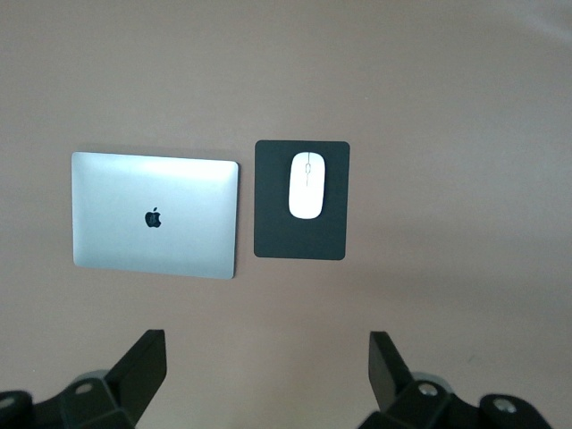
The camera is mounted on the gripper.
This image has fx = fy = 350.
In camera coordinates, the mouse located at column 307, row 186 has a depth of 60.1 centimetres.
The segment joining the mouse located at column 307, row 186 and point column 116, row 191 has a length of 34.7 centimetres.
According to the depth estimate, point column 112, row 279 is 65.2 centimetres from the camera.
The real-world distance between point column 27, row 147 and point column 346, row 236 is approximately 60.4 centimetres.
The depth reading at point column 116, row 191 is 62.6 centimetres.
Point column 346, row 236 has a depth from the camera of 61.8 centimetres.
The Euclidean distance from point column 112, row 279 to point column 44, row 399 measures 29.6 centimetres.
